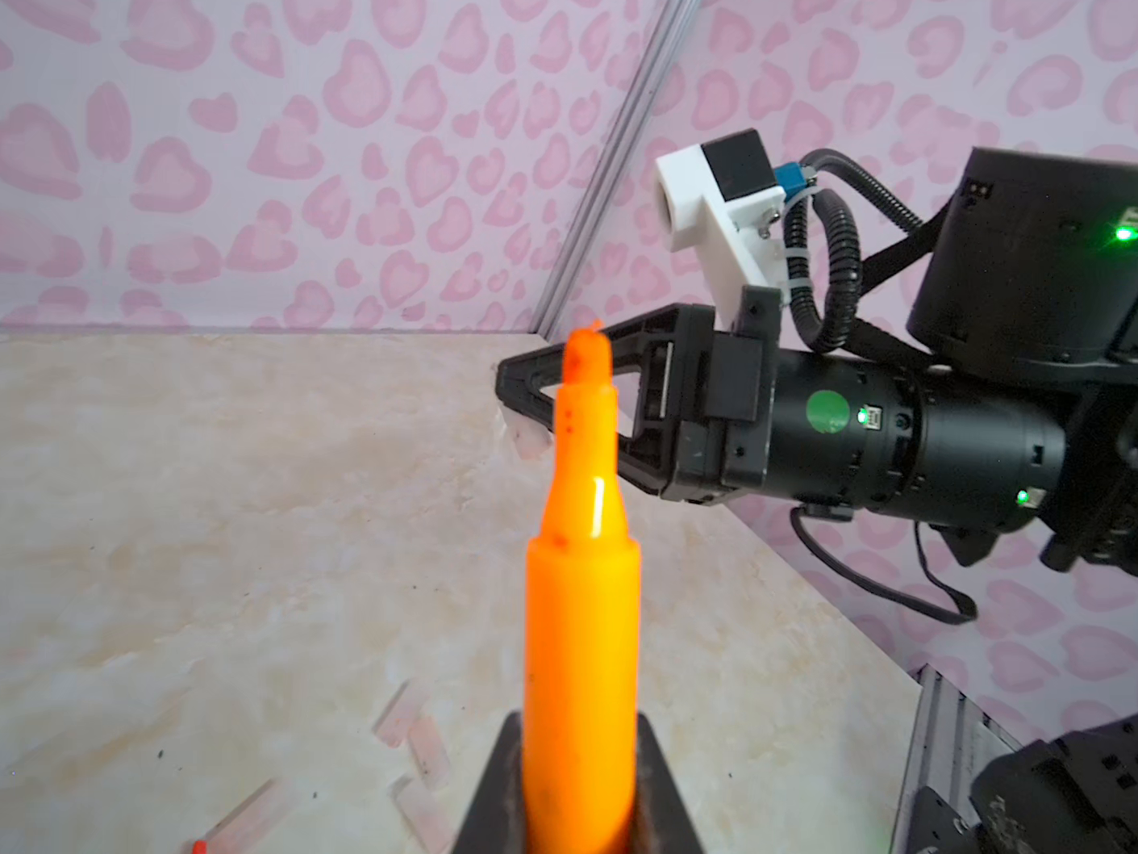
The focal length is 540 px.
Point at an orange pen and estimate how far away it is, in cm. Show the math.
Location: (585, 553)
Edges: (527, 623), (639, 625)
Apparent size = √((639 - 527)² + (625 - 623)²) = 112 px
Real size ≈ 1.4 cm
Depth = focal length · real size / apparent size = 540 · 1.4 / 112 = 6.8 cm
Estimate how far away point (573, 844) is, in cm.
6.4
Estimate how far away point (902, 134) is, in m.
0.628
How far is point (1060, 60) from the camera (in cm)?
54.1
